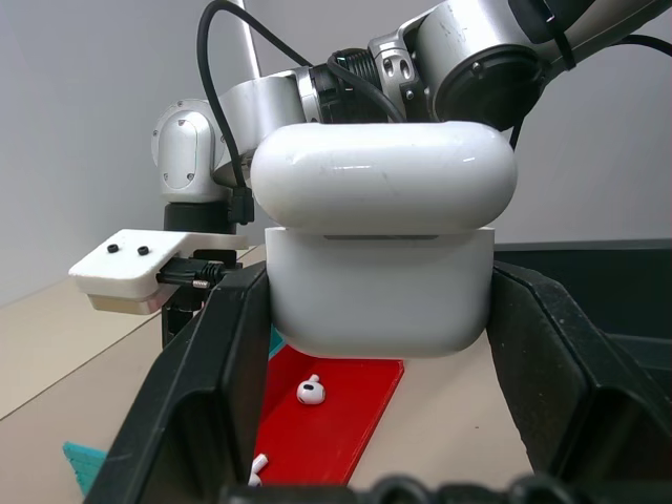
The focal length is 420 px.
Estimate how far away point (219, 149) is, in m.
0.252
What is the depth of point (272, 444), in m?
0.231
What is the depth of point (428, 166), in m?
0.072
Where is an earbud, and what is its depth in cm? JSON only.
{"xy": [311, 393], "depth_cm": 25.7}
